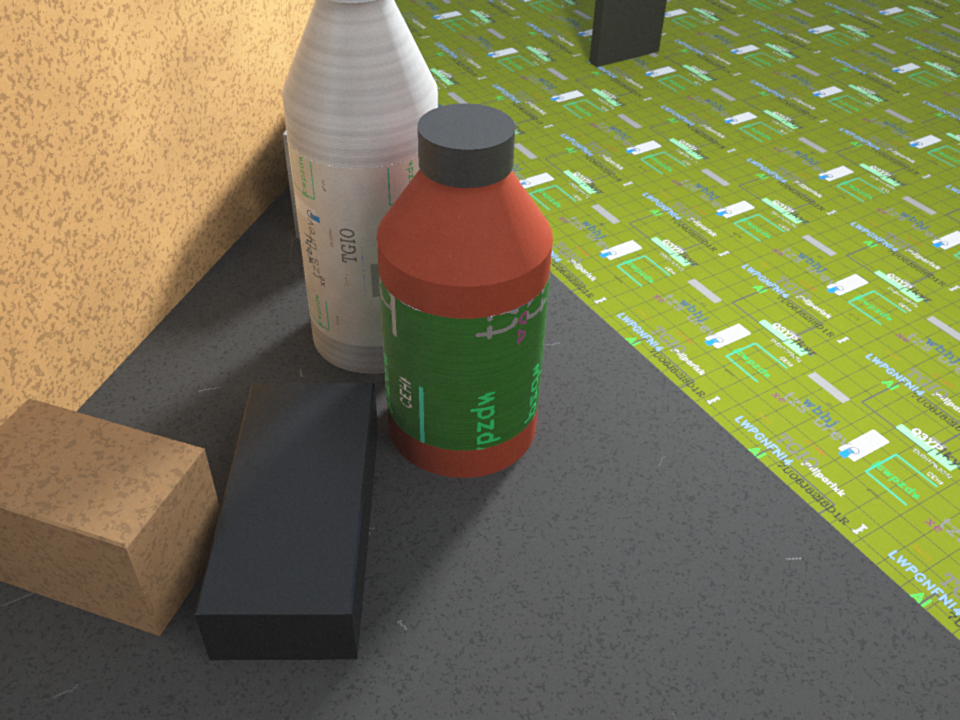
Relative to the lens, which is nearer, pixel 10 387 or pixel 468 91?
pixel 10 387

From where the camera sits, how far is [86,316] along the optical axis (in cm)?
35.8

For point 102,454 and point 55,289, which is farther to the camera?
point 55,289

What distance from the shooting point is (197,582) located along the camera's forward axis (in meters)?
0.306

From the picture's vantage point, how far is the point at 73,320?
35.1 cm

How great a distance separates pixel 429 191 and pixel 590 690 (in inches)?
6.36

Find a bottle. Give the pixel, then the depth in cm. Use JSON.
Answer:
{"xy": [463, 298], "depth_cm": 28.7}

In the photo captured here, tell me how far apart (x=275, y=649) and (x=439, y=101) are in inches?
72.42

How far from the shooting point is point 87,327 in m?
0.360

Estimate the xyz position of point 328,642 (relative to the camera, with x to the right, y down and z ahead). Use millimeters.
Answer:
(-46, 86, 279)

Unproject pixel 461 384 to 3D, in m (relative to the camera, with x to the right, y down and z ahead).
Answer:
(-0.006, 0.008, 0.312)

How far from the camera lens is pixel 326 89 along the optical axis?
0.309 m

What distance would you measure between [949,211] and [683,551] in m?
1.639

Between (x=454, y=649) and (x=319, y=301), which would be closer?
(x=454, y=649)

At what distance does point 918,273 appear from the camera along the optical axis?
155.5cm

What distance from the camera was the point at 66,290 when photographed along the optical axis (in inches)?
13.53

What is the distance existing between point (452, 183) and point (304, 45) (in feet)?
0.270

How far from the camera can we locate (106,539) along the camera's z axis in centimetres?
26.2
